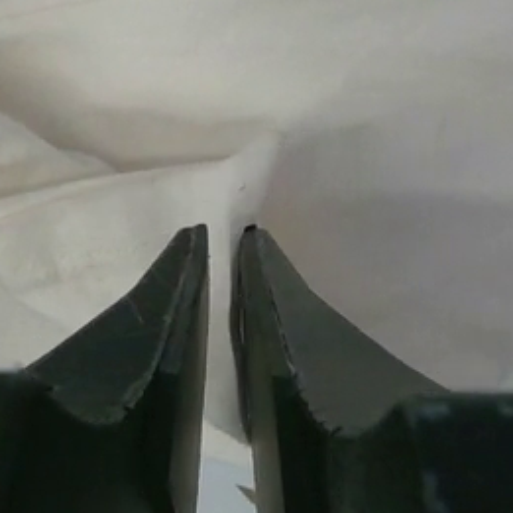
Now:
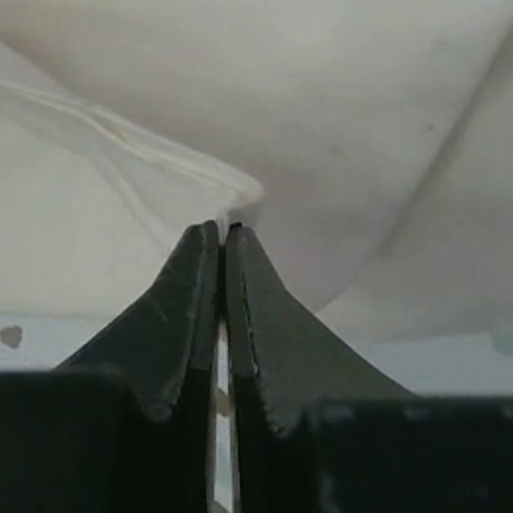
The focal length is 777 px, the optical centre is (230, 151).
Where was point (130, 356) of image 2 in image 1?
on the gripper
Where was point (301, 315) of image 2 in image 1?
on the gripper
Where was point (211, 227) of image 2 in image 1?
on the gripper
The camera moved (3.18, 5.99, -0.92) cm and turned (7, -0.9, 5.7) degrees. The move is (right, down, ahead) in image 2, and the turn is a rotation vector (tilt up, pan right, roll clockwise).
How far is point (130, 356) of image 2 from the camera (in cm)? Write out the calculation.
Same point in image 1: it moves with the camera, so can't triangulate
Depth by eye ~ 8.5 cm
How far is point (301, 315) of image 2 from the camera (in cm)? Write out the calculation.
Same point in image 1: it moves with the camera, so can't triangulate
Depth by eye ~ 9.9 cm
